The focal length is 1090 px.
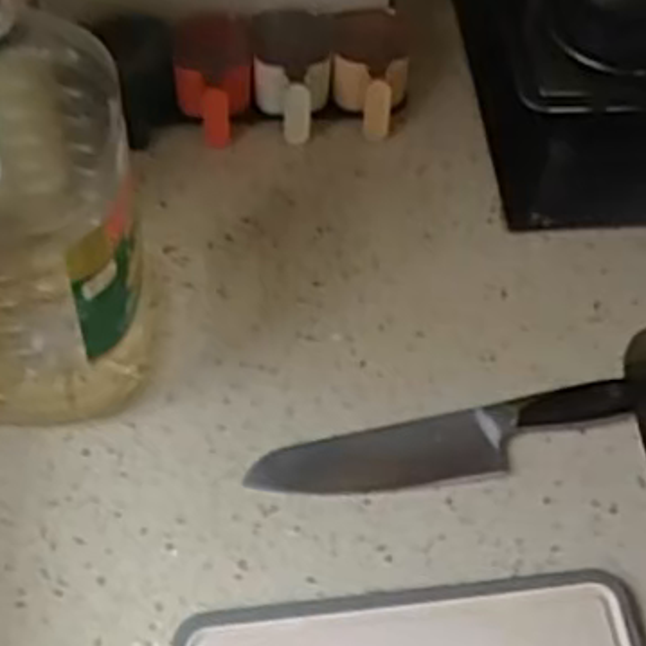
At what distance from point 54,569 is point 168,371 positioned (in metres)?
0.161

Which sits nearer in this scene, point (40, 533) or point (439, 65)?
point (40, 533)

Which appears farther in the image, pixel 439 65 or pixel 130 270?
pixel 439 65

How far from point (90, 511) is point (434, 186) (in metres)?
0.387

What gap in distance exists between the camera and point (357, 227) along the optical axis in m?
0.878

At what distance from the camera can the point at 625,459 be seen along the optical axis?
0.765m

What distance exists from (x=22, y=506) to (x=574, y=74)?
60.0cm

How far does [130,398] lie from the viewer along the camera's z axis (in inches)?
30.43

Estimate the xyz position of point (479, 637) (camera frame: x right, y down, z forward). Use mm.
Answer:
(97, 194, 681)

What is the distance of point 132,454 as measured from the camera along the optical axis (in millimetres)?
755

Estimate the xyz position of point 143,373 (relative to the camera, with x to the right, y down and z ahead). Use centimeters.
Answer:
(-12.9, 3.6, 78.6)

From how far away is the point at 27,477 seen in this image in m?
0.741

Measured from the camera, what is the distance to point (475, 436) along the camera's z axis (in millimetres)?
770

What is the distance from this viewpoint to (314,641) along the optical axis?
0.675m

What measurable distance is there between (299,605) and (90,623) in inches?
5.11

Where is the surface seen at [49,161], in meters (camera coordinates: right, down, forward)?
(-0.186, -0.110, 0.741)

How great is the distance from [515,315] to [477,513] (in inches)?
6.72

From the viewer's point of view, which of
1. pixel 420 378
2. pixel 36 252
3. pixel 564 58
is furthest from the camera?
pixel 564 58

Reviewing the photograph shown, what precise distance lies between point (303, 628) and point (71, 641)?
5.61 inches

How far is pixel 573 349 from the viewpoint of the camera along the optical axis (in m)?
0.822

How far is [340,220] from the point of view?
882mm

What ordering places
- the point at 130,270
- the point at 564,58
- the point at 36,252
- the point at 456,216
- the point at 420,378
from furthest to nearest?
the point at 564,58
the point at 456,216
the point at 420,378
the point at 130,270
the point at 36,252

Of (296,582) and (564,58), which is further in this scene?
(564,58)
